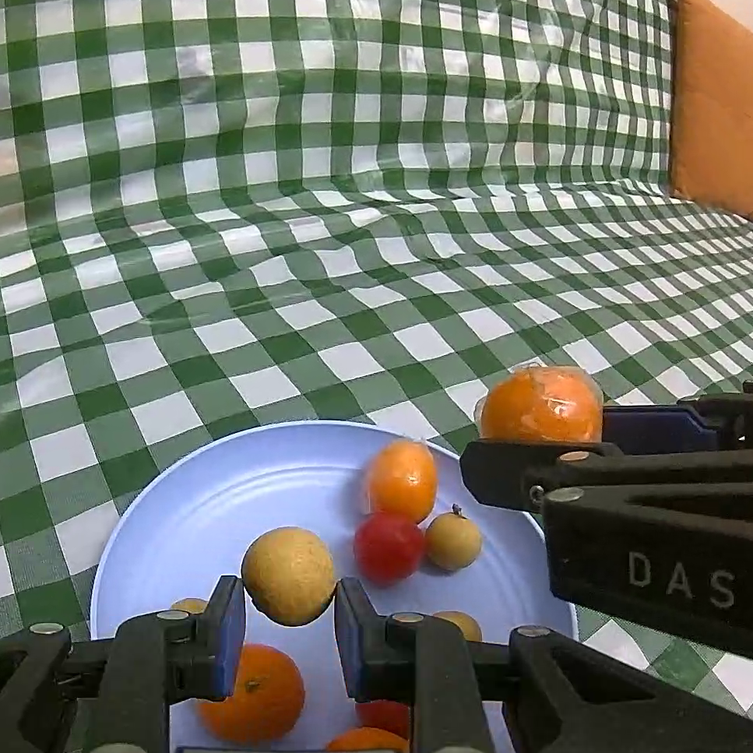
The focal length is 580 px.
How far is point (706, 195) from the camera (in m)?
0.78
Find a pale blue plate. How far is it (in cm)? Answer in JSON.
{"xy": [184, 508], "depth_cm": 26.3}
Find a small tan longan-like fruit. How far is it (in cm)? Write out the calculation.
Pixel: (287, 574)
Edges: (272, 529), (309, 623)
Apparent span = sqrt((309 - 272)^2 + (623 - 529)^2) = 101 px
Real span: about 2.7 cm
Depth = focal length * real span / apparent span = 580 * 2.7 / 101 = 15.5 cm
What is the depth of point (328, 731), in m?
0.20
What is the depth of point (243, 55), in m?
0.45
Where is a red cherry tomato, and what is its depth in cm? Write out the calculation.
Pixel: (388, 548)
Edges: (354, 534), (419, 566)
Apparent span = sqrt((419 - 354)^2 + (566 - 534)^2) = 72 px
Real span: about 3.2 cm
Depth = focal length * real span / apparent span = 580 * 3.2 / 72 = 25.8 cm
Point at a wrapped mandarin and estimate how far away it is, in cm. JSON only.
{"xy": [402, 480], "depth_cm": 26.0}
